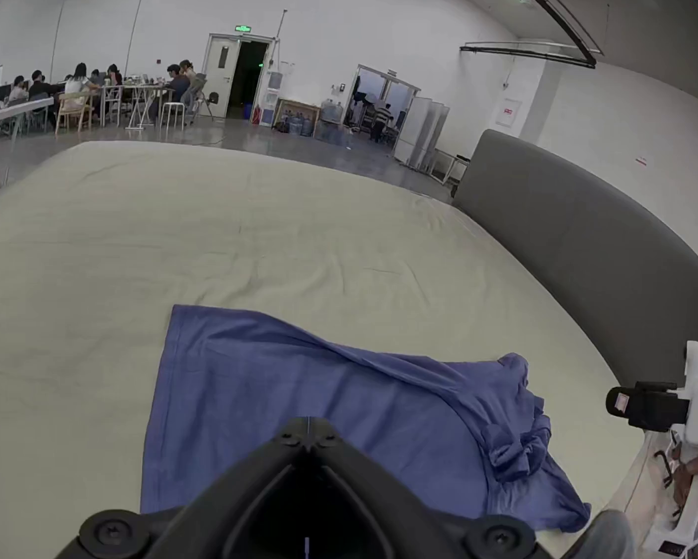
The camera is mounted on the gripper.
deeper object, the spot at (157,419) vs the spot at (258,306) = spot at (258,306)
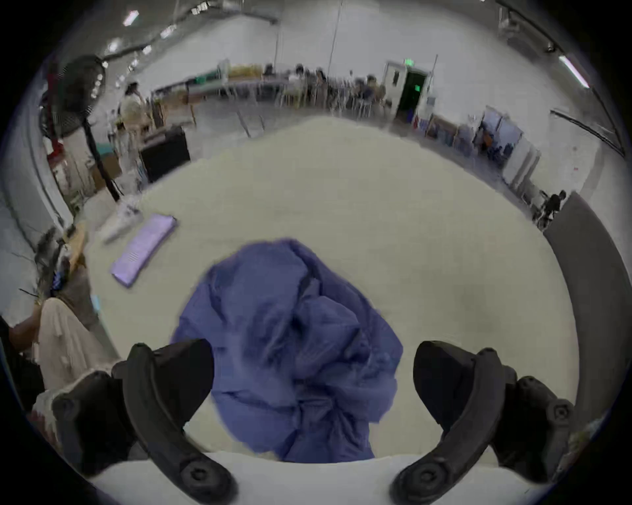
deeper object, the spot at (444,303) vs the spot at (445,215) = spot at (445,215)
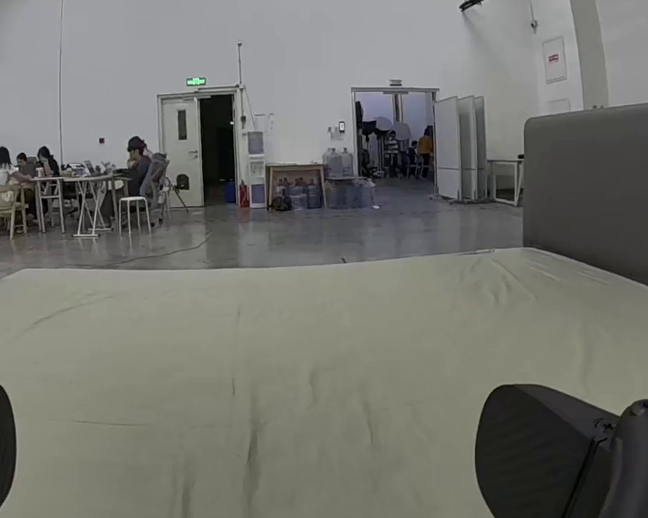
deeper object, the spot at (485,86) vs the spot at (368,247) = spot at (485,86)
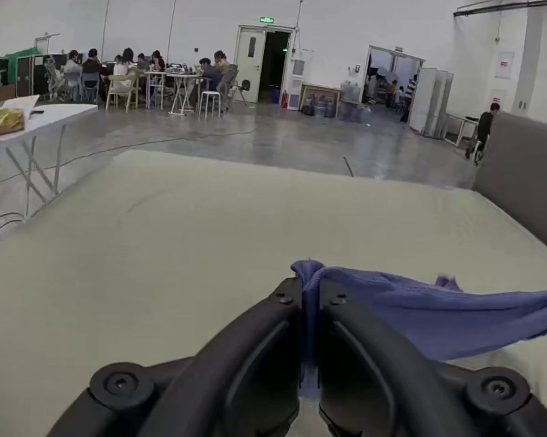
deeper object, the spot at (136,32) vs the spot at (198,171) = spot at (136,32)
